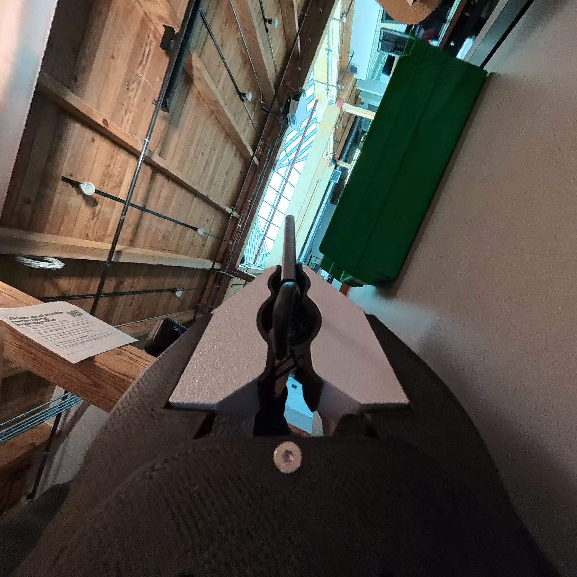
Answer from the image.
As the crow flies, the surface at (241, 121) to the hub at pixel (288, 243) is 5.5 meters.
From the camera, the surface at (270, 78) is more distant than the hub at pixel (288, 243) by 4.3 meters.
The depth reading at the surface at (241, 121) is 4.6 meters.
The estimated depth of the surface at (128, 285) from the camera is 3.6 meters.
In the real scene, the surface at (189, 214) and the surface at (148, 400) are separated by 4.7 meters, point to point.
